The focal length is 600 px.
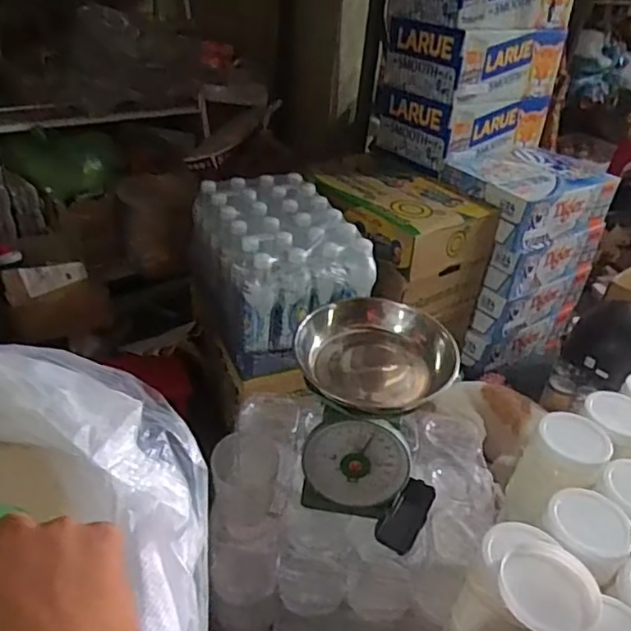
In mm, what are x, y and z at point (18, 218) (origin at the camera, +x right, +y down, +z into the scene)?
(-677, -220, 1371)

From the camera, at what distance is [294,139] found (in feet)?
6.656

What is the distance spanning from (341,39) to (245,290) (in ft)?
3.809

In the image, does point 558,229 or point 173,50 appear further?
point 173,50

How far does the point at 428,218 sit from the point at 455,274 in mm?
160

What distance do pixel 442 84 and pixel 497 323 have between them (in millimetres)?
571

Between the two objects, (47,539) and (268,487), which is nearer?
(47,539)

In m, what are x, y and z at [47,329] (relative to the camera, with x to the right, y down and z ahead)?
(-0.585, 0.031, 1.311)

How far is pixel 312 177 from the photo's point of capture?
54.95 inches

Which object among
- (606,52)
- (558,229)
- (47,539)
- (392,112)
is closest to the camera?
(47,539)

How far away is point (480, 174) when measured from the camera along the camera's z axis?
54.34 inches

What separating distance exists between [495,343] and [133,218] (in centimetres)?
96.4

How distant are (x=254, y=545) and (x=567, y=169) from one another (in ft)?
3.865

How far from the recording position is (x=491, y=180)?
4.450 ft

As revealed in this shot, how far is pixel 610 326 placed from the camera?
1277 millimetres

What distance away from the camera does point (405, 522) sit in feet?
2.583

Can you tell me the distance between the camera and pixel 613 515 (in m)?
0.666

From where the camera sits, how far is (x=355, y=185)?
1.370 m

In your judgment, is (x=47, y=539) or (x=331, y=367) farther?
(x=331, y=367)

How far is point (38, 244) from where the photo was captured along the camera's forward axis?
4.621 feet

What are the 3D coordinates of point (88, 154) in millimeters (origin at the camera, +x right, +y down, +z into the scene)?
(-566, -403, 1500)

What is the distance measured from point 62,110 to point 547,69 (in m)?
1.199

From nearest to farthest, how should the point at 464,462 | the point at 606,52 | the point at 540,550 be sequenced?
1. the point at 540,550
2. the point at 464,462
3. the point at 606,52
